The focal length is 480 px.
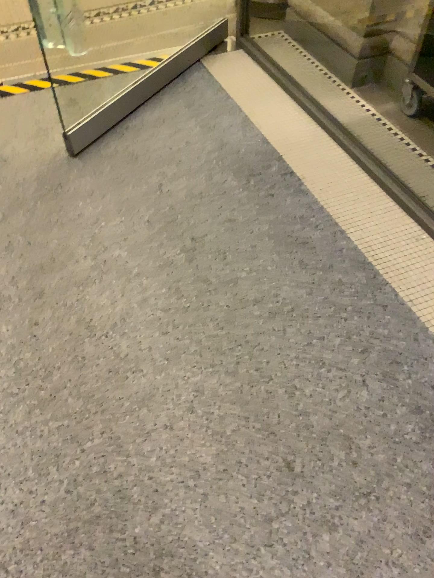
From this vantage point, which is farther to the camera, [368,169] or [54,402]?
[368,169]

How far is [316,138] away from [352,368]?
46.4 inches

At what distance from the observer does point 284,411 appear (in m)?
1.31

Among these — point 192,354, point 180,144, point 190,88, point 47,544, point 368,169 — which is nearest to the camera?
point 47,544

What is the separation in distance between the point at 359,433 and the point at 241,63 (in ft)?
6.89

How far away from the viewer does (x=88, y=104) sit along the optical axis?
2316mm

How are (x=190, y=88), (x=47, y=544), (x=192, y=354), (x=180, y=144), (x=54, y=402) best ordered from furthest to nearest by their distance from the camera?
(x=190, y=88)
(x=180, y=144)
(x=192, y=354)
(x=54, y=402)
(x=47, y=544)

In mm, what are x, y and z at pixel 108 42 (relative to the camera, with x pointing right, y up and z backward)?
(-631, 1410, -2805)

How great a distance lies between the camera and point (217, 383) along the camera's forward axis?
1.36m

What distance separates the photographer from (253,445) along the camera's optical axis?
1246 millimetres

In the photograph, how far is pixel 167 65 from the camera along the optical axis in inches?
96.6

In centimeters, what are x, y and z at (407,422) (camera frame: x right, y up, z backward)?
(51, -37, -128)

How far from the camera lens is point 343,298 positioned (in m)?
1.55

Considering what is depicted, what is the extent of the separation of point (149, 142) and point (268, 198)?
0.63m

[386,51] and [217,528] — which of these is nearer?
[217,528]

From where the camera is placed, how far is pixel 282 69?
2561mm

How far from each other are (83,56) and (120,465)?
2.31m

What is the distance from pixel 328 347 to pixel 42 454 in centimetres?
84

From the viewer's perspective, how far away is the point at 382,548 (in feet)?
3.58

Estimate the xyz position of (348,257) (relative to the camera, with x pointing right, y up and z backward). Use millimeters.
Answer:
(461, 89, -1670)

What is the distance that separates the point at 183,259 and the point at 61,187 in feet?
2.11

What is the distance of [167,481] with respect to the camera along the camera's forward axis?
1187 mm
